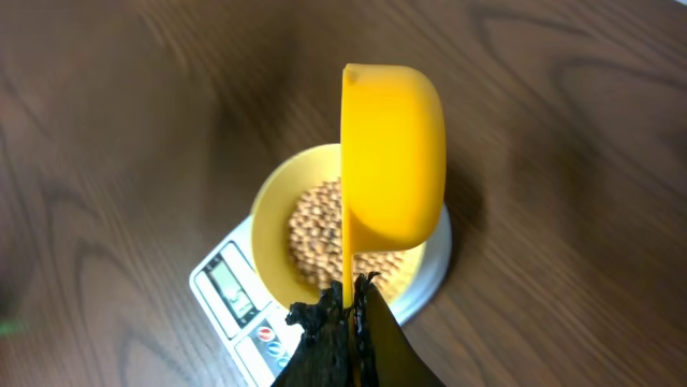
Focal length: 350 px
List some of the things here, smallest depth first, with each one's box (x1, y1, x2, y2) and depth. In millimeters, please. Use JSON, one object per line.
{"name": "yellow bowl", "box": [251, 144, 425, 309], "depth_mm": 256}
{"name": "white digital kitchen scale", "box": [189, 205, 452, 387], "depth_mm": 290}

